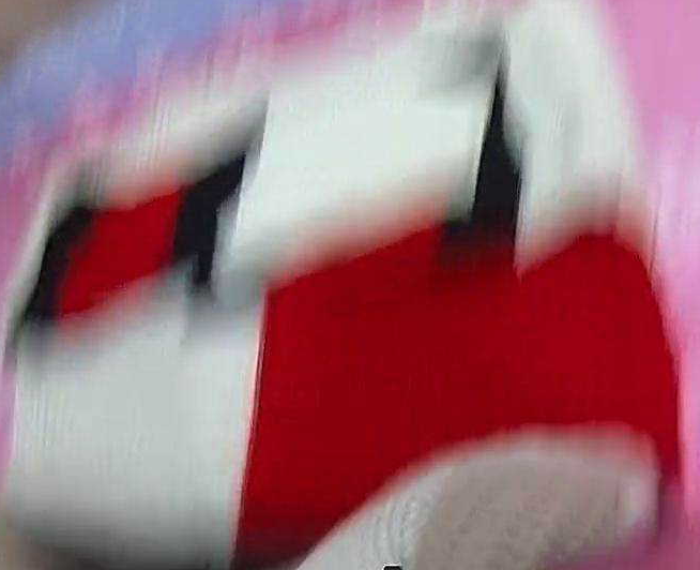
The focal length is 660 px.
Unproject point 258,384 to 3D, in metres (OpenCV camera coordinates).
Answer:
(-0.045, 0.047, 0.319)

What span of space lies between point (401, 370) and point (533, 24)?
0.261 meters

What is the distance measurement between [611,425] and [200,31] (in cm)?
54.8

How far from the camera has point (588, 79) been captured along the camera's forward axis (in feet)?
1.176

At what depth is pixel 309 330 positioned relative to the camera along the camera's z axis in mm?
321

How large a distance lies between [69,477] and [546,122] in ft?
1.105

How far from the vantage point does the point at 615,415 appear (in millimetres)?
239

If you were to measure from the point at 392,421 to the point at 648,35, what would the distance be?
28.1 centimetres

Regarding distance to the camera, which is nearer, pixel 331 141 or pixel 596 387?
pixel 596 387

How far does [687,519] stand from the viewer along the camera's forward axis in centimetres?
21.2

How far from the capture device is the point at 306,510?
0.265 meters

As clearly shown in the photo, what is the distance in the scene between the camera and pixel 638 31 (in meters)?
0.363

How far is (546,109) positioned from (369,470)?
225mm

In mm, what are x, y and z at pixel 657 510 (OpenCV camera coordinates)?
(114, 81, 217)

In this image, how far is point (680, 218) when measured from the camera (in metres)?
0.287

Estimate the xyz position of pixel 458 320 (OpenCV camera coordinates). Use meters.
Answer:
(0.047, 0.015, 0.287)

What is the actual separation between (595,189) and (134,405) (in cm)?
27.1

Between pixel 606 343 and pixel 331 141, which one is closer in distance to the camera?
pixel 606 343

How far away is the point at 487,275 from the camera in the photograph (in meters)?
0.298

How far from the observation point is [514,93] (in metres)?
0.375
